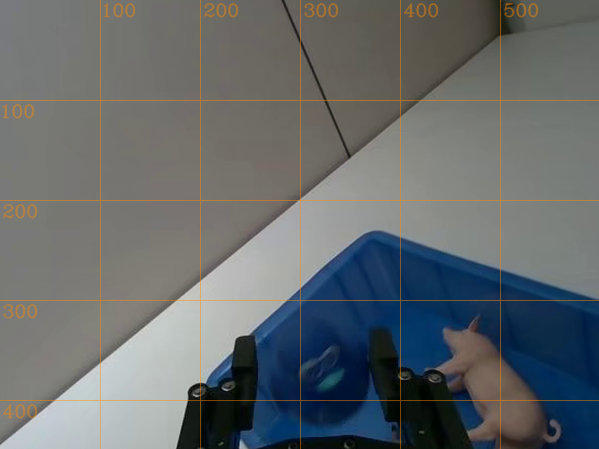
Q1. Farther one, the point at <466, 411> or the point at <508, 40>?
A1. The point at <508, 40>

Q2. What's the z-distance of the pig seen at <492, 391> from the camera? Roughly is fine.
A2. 10 inches

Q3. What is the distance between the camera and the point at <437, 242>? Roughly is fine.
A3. 16 inches

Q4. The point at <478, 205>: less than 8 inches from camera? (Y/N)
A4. N

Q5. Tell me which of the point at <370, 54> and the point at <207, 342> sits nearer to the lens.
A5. The point at <207, 342>

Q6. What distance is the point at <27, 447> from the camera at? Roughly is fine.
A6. 16 inches

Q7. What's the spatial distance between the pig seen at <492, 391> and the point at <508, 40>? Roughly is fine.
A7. 27 inches

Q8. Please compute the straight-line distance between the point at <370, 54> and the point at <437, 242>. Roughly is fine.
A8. 13 inches

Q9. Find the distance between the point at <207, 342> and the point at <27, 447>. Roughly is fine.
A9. 8 inches

